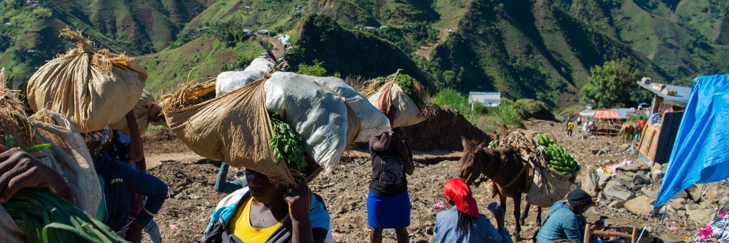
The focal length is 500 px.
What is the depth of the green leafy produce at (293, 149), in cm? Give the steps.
Edges: (275, 112), (296, 177)
Actual size ≈ 26.8 cm
Size in the image = √((296 − 275)² + (177 − 112)²) = 68 px
Distance = focal length × actual size ÷ size in the image = 500 × 26.8 ÷ 68 = 197.1 cm
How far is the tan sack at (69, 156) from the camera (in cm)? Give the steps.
Edges: (30, 116), (100, 205)
Actual size ≈ 34.3 cm
Size in the image = √((100 − 30)² + (205 − 116)²) = 113 px
Distance = focal length × actual size ÷ size in the image = 500 × 34.3 ÷ 113 = 151.8 cm
